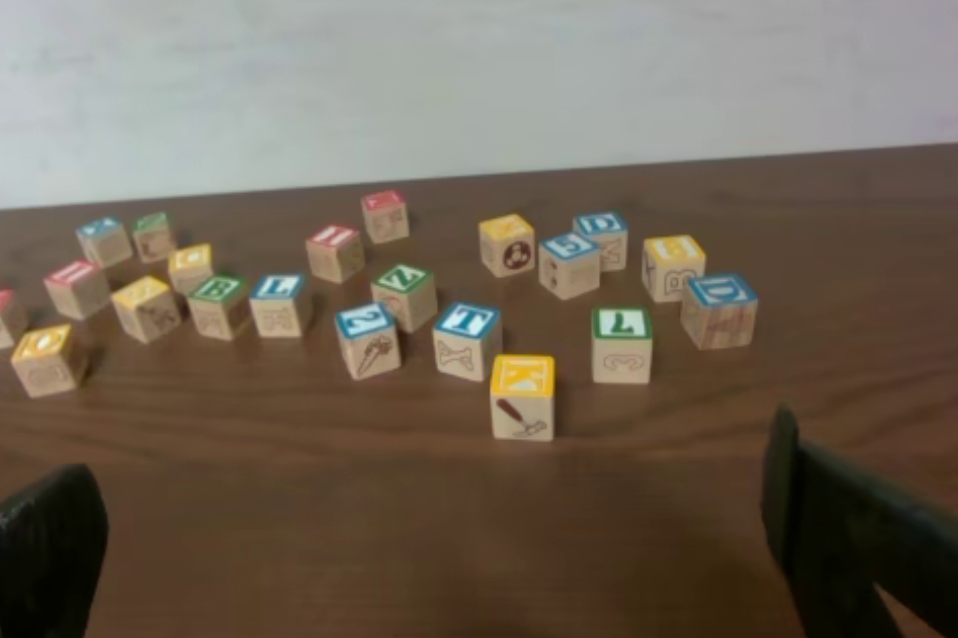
Of the plain-faced block at column 720, row 304 and the yellow block at column 521, row 371, the manipulator's fingertips sit nearer to the yellow block.
